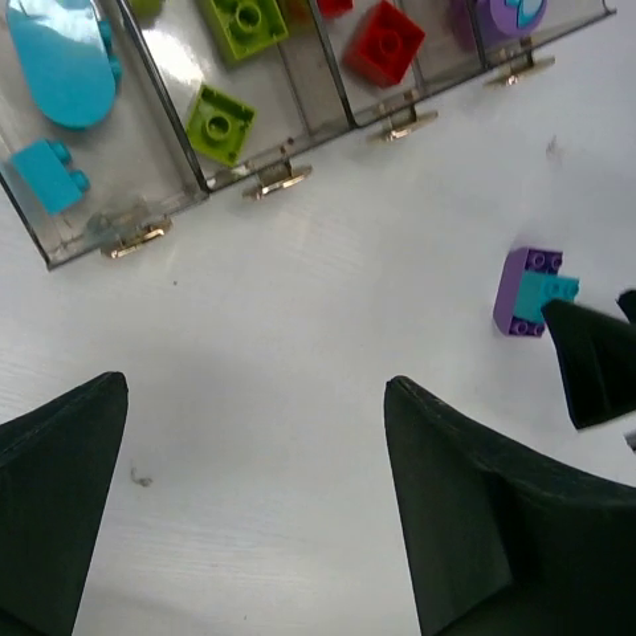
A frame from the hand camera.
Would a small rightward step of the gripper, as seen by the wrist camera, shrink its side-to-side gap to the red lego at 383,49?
yes

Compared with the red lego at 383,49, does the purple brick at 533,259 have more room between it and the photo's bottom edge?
no

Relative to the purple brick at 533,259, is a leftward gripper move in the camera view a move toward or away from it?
away from

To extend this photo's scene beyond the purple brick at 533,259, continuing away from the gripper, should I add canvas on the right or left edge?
right

